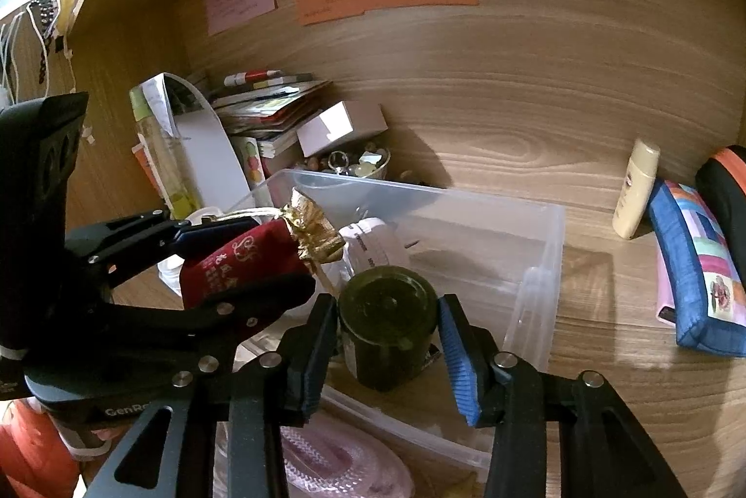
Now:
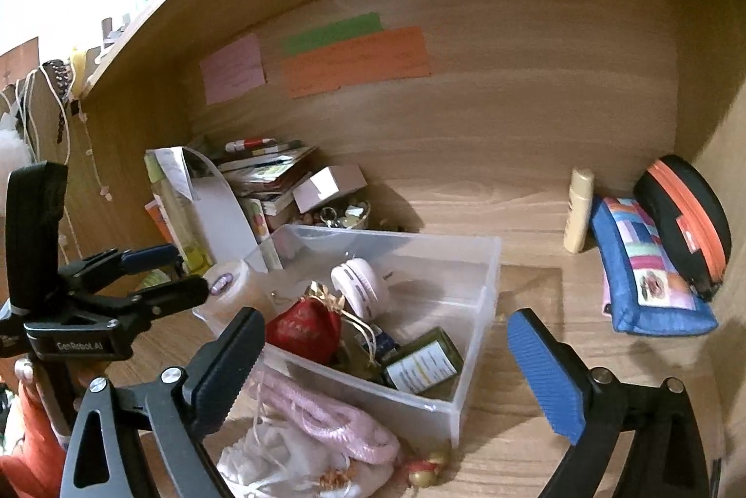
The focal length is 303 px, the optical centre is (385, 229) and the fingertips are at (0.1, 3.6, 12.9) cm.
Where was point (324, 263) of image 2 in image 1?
[330, 221]
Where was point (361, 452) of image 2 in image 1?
out of view
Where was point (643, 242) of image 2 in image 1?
[710, 240]
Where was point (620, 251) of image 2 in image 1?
[687, 247]
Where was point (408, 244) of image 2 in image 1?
[437, 203]
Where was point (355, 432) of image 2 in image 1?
[355, 486]
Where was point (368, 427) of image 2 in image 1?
[374, 471]
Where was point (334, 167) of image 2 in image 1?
[348, 103]
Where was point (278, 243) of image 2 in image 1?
[275, 190]
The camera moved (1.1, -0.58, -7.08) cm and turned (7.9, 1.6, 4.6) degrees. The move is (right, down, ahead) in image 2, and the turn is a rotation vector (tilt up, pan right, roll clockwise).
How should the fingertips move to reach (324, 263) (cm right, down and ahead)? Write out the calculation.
Same point in image 1: (330, 221)
Lens distortion: small
Corrected for the turn = (330, 221) rotated by (-7.9, -1.6, -4.6) degrees = (322, 268)
Parallax in y = 268 − 263 = 5 px, too small to triangulate
Depth by eye ≈ 38.6 cm
Right of the camera = (x − centre x) × depth / focal length = (324 − 385) × 38.6 / 303 = -7.8 cm
Down from the camera = (y − centre y) × depth / focal length = (263 − 229) × 38.6 / 303 = 4.3 cm
From the fingertips = (right, down, depth) − fingertips = (-7.8, 4.3, 38.6) − (0.1, 3.6, 12.9) = (-7.9, 0.7, 25.7) cm
Would closing now pinch that exact spot? no
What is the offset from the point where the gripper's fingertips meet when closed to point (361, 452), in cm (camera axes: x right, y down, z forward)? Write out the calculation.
Same point in image 1: out of view, so can't triangulate
Depth by eye ≈ 13.8 cm
Right of the camera ≈ -1.3 cm
Down from the camera ≈ 12.7 cm
From the fingertips = (right, down, depth) − fingertips = (-1.3, 12.7, 13.8) − (0.1, 3.6, 12.9) = (-1.4, 9.1, 0.9) cm
Would closing now pinch that exact spot? no
